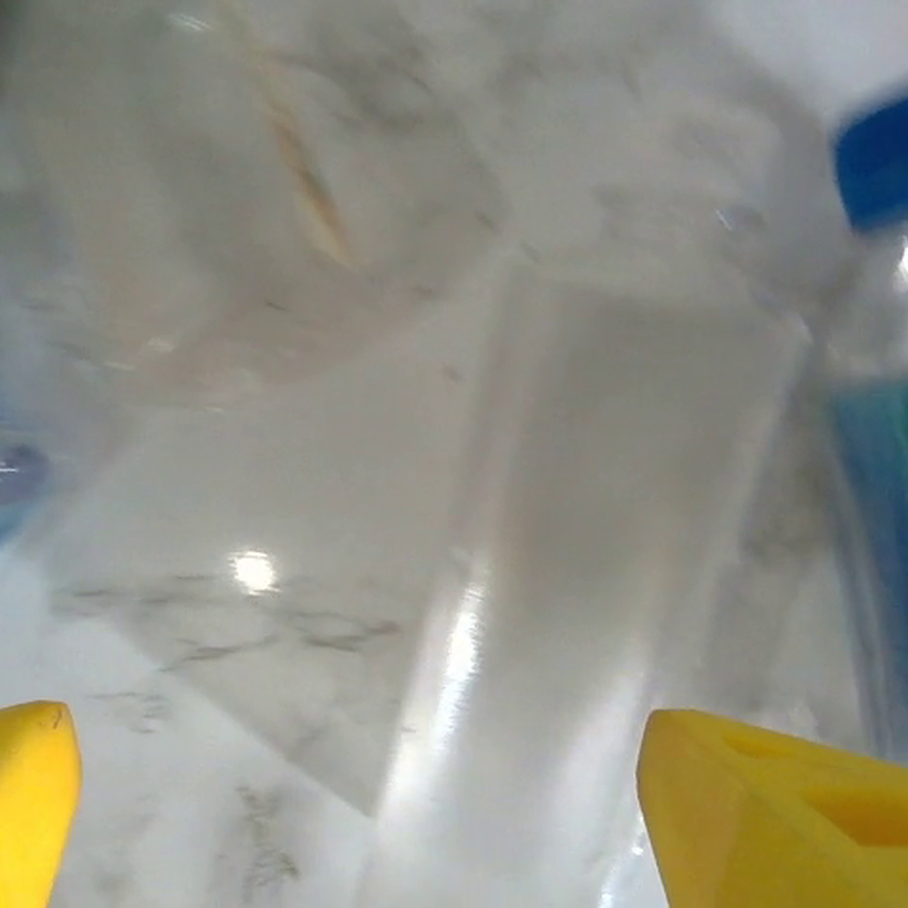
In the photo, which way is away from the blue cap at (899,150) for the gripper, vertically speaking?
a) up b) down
b)
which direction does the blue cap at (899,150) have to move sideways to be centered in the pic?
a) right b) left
b)
